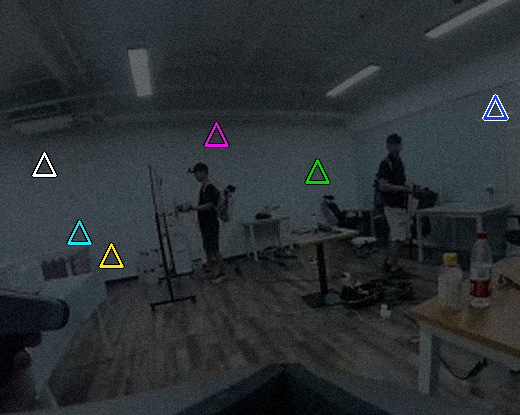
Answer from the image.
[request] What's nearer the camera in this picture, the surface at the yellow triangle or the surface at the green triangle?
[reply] the surface at the yellow triangle
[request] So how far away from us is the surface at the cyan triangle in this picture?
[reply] 14.6 ft
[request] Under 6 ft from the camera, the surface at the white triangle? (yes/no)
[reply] no
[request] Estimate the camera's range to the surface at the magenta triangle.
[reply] 17.1 ft
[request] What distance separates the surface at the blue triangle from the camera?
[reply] 9.1 ft
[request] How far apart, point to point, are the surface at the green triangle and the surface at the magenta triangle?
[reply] 7.4 ft
